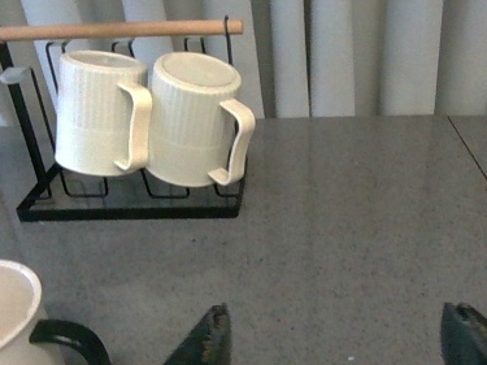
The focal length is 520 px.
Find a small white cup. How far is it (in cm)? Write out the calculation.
Position in the image: (195, 147)
Opposite edges: (199, 185), (205, 54)
Apparent size = √((205 - 199)² + (185 - 54)²) = 131 px
Physical size ≈ 12.0 cm
Distance from the camera = focal length · physical size / apparent size = 520 · 12.0 / 131 = 47.6 cm
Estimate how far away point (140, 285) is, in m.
0.437
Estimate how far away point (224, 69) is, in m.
0.467
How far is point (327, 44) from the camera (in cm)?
68.5
